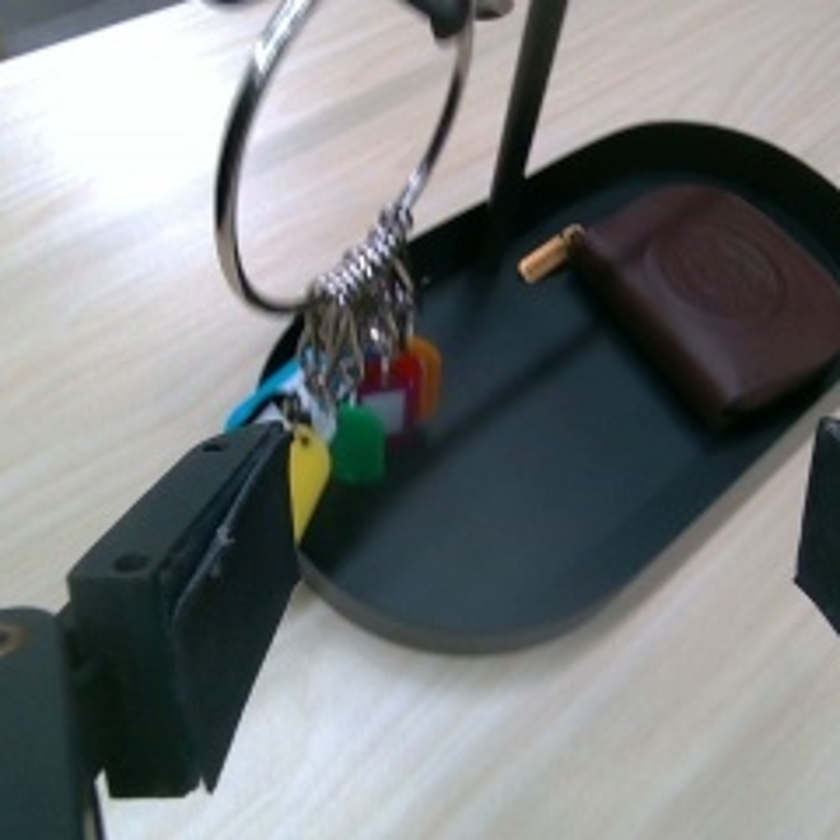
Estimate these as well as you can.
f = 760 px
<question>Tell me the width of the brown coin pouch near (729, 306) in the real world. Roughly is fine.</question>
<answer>107 millimetres</answer>
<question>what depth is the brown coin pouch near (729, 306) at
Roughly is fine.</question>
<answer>306 millimetres</answer>
